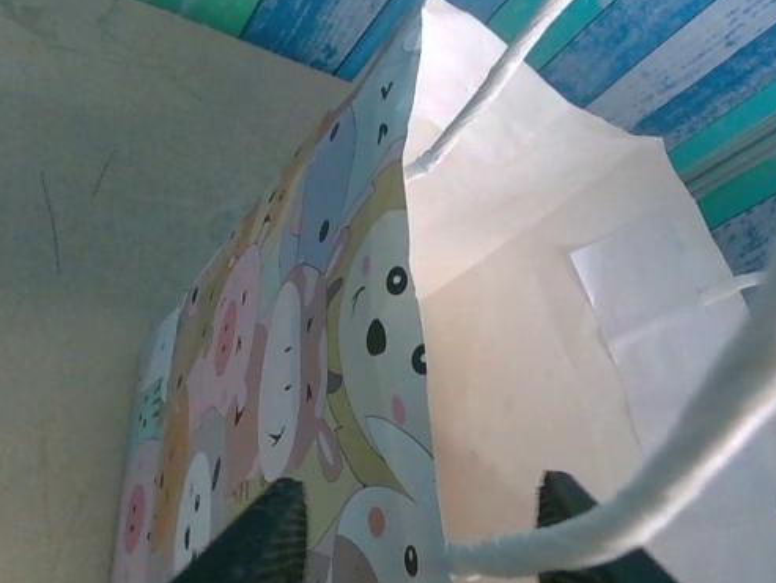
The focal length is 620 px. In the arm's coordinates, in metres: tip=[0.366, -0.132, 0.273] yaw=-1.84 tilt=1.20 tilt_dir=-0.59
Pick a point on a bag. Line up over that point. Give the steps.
Bag: at (295, 367)
Where the gripper would land: (405, 513)
Gap right in the image ≈ -0.002 m
Gap up in the image ≈ 0.043 m
Image right, in the arm's axes = (cos(yaw), sin(yaw)) = (cos(-1.84), sin(-1.84)) = (-0.266, -0.964)
Image up, in the arm's axes = (-sin(yaw), cos(yaw)) = (0.964, -0.266)
Move = gap right × image right + gap up × image up = -0.002 × (-0.266, -0.964) + 0.043 × (0.964, -0.266) = (0.042, -0.010) m
New position = tip + move = (0.366, -0.132) + (0.042, -0.010) = (0.408, -0.142) m
Length of the move = √(0.042² + (-0.010)²) = 0.043 m
Lined up already (within 0.02 m)? 0.043 ≥ 0.02, so no
